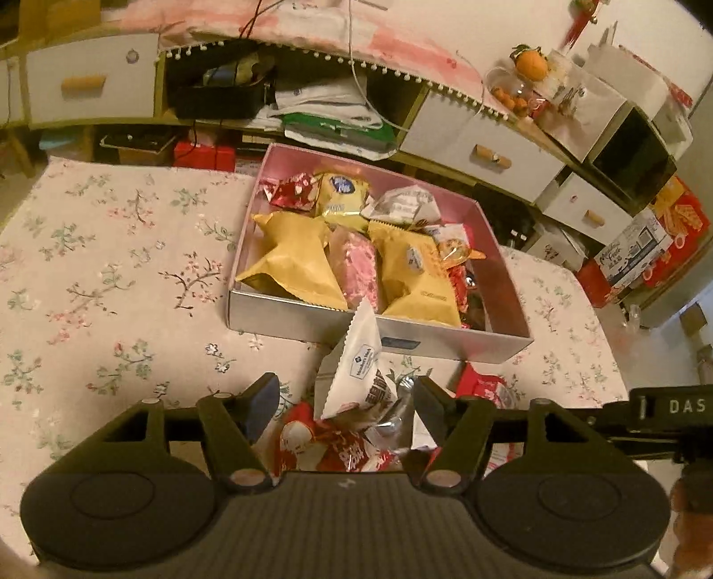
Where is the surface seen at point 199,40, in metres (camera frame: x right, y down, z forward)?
(-0.270, -0.488, 0.421)

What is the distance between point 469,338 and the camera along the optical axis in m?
0.245

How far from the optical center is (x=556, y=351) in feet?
1.103

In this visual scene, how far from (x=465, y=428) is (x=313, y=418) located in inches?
4.89

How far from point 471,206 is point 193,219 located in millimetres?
308

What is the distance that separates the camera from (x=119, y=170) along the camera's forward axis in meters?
0.273

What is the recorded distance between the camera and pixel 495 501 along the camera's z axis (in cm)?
5.0

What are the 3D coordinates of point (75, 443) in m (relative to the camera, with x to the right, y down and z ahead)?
(-0.164, 0.084, 0.138)

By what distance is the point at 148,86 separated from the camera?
0.469 meters

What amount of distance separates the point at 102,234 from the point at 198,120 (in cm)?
47.6

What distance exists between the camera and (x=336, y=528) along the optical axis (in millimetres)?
47

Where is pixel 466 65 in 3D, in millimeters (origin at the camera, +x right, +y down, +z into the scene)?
(283, -564, 592)

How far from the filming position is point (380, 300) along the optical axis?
0.269 m

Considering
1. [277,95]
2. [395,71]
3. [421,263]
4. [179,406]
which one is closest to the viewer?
[179,406]

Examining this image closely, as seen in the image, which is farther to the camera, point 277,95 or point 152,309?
point 277,95

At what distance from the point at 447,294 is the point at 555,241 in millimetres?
888

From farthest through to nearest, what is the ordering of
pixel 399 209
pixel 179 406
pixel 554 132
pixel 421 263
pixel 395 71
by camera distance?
pixel 554 132 → pixel 395 71 → pixel 399 209 → pixel 421 263 → pixel 179 406

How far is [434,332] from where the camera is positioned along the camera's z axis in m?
0.234

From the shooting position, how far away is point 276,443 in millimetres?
184

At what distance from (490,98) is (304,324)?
706 mm

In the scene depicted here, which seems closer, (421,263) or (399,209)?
(421,263)

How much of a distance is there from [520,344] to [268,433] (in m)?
0.218

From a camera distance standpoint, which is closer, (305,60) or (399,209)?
(399,209)
